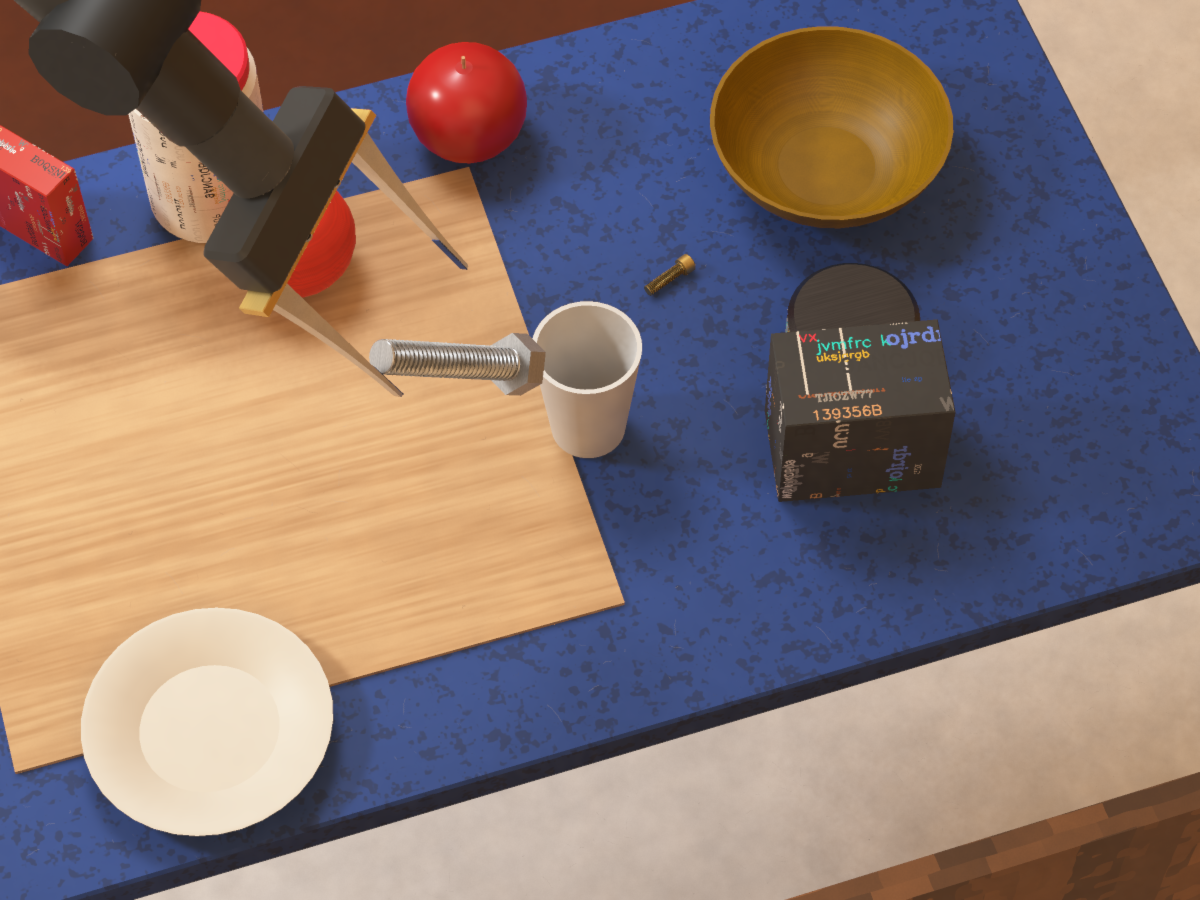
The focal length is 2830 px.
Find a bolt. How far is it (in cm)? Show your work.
Position in the image: (671, 274)
Opposite edges: (646, 292), (692, 259)
Size in pixels = √((692 - 646)² + (292 - 259)²) = 57 px
Physical size ≈ 3.8 cm
Depth = focal length · physical size / size in pixels = 2830 · 3.8 / 57 = 188.7 cm
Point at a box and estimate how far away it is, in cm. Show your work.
Position in the image: (858, 410)
Opposite edges: (766, 418), (953, 402)
Size in pixels = √((953 - 766)² + (418 - 402)²) = 188 px
Physical size ≈ 12.1 cm
Depth = focal length · physical size / size in pixels = 2830 · 12.1 / 188 = 182.1 cm
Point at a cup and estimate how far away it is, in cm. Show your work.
Position in the image: (588, 362)
Opposite edges: (582, 302), (604, 454)
Size in pixels = √((604 - 582)² + (454 - 302)²) = 154 px
Physical size ≈ 10.0 cm
Depth = focal length · physical size / size in pixels = 2830 · 10.0 / 154 = 183.8 cm
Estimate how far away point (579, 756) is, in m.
1.694
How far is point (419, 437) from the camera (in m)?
1.795
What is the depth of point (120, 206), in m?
1.894
